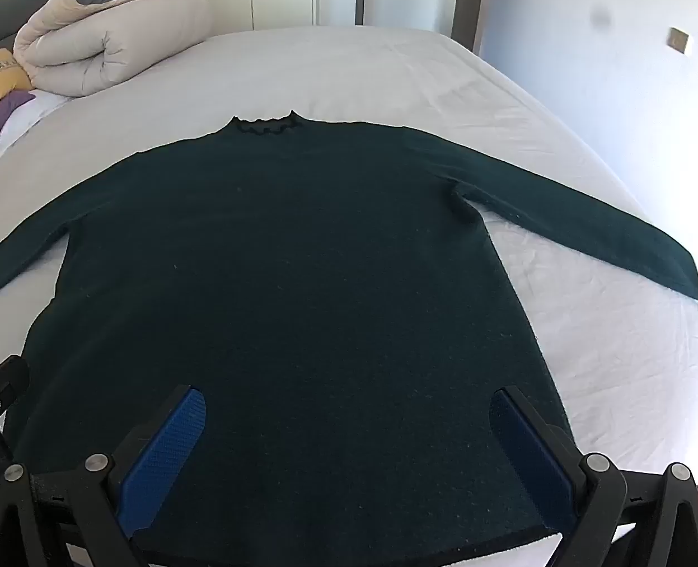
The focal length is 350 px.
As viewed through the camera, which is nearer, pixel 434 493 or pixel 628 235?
pixel 434 493

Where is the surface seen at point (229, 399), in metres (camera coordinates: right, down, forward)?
(-0.108, 0.103, 0.286)

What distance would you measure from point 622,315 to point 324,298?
1.412 feet

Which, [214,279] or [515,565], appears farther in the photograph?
[214,279]

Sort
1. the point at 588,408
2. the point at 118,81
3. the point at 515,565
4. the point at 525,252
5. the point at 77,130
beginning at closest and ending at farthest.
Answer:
the point at 515,565 → the point at 588,408 → the point at 525,252 → the point at 77,130 → the point at 118,81

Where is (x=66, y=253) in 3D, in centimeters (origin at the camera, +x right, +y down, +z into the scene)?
(-40.6, -4.7, 37.7)

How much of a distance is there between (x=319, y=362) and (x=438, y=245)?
0.217 metres

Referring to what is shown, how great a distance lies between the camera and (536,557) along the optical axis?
206 mm

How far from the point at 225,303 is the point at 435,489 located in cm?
27.4

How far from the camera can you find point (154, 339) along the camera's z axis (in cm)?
31.4

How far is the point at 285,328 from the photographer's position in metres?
0.340

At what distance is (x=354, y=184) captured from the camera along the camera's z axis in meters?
0.494

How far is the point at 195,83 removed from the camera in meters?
0.777

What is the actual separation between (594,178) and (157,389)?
87.2 cm

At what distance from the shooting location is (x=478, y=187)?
1.687ft

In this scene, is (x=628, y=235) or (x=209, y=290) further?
(x=628, y=235)

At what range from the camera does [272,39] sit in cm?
106.7

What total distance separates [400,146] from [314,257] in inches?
11.83

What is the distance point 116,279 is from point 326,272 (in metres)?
0.257

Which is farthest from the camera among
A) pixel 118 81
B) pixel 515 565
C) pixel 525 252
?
pixel 118 81

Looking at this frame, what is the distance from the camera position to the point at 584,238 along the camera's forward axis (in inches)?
18.88

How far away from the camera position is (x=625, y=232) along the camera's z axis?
502 mm

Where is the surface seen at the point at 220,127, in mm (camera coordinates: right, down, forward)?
(-247, -300, 586)
